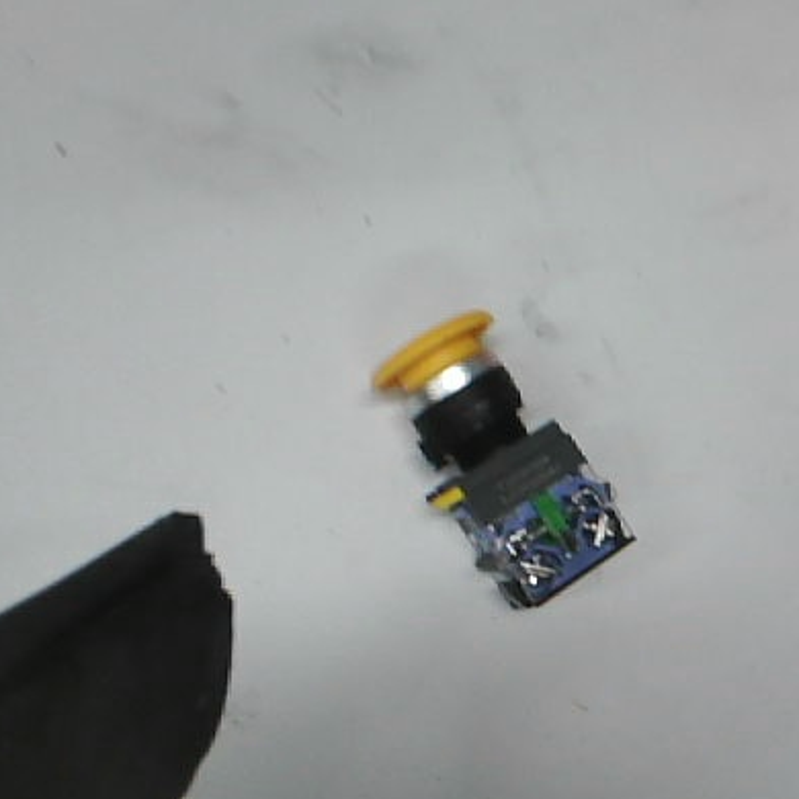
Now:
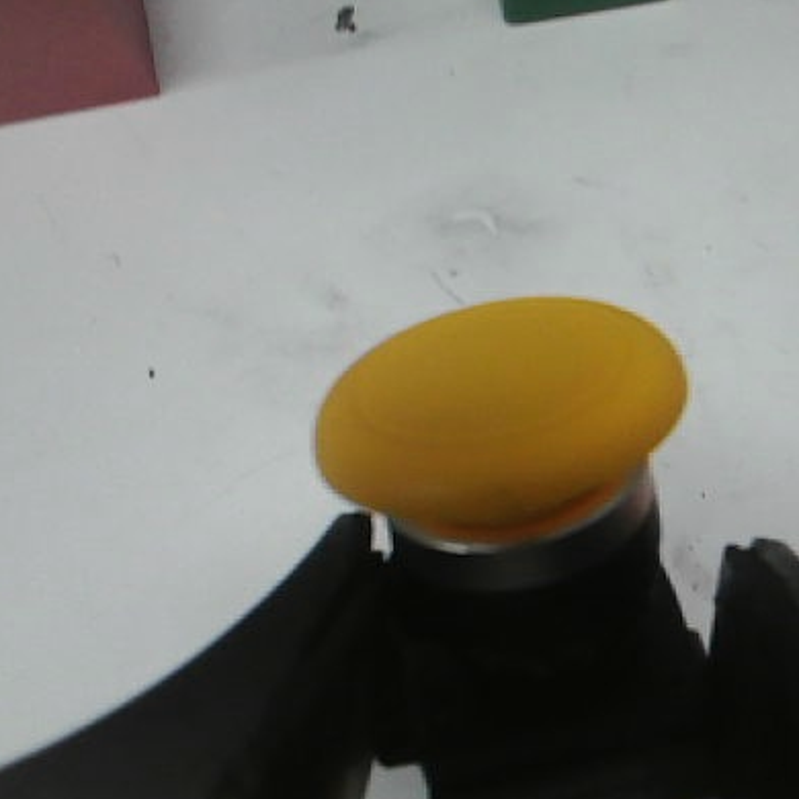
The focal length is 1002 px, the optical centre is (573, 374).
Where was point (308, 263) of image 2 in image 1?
[206, 74]
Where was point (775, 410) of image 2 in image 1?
[603, 212]
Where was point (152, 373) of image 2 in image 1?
[63, 150]
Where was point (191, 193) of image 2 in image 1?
[99, 10]
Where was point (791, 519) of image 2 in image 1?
[618, 293]
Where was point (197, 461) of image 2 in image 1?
[104, 225]
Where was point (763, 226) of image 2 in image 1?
[591, 76]
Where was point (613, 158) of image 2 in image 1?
[469, 16]
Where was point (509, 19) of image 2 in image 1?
out of view
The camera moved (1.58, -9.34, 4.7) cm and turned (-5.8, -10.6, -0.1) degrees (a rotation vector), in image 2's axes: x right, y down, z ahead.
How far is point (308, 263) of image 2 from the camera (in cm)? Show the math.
In image 1: (206, 74)
Lens distortion: small
Without the rotation = (206, 74) rotated by (5.8, 10.6, 0.1) degrees = (397, -23)
Disparity in y = -23 - 263 = -286 px
Pixels from centre = -23 - 374 = -397 px
Depth = (focal length * move down - pixels from centre * move ahead) / disparity = (1002 * (-9.34) - (-397) * 4.7) / (-286) = (-9358.68 - (-1865.9)) / (-286) = -7492.78 / (-286) = 26.2 cm
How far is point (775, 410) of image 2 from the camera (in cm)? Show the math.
In image 1: (603, 212)
Lens distortion: small
Without the rotation = (603, 212) rotated by (5.8, 10.6, 0.1) degrees = (795, 101)
Disparity in y = 101 - 410 = -309 px
Pixels from centre = 101 - 374 = -273 px
Depth = (focal length * move down - pixels from centre * move ahead) / disparity = (1002 * (-9.34) - (-273) * 4.7) / (-309) = (-9358.68 - (-1283.1)) / (-309) = -8075.58 / (-309) = 26.1 cm
